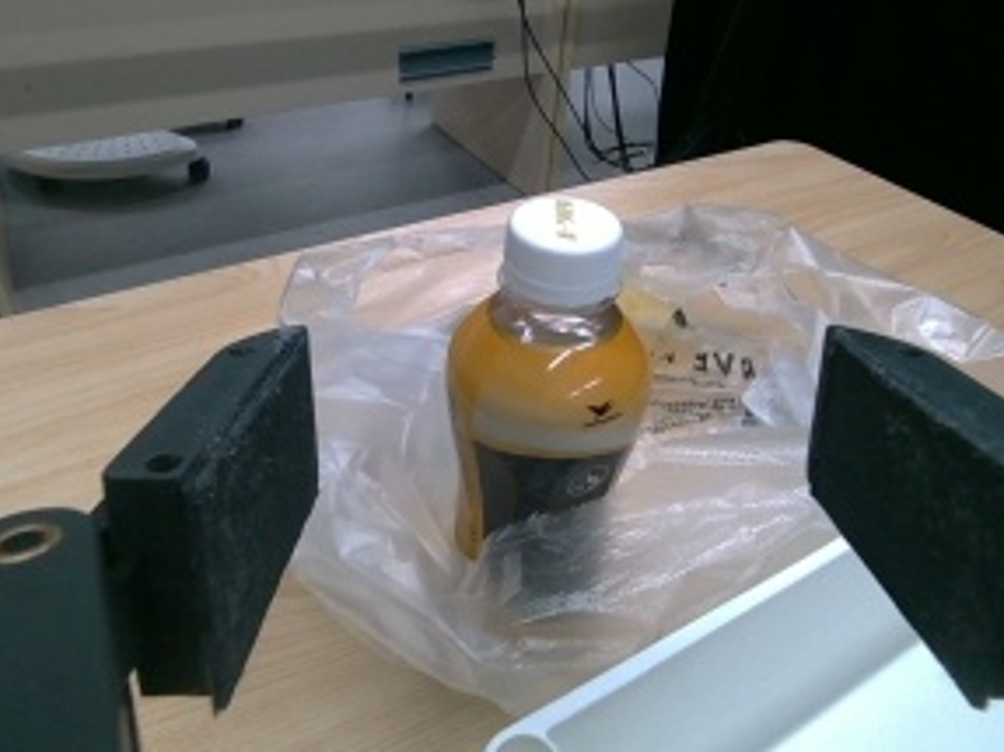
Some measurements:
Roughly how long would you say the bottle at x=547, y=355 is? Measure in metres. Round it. 0.09
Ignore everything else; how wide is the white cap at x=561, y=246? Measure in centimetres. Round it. 3
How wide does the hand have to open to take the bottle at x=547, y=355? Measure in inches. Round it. 2
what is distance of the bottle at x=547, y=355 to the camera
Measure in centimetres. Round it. 20
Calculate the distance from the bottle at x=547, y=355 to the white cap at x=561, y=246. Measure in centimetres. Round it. 3
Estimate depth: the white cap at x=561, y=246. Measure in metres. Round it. 0.18
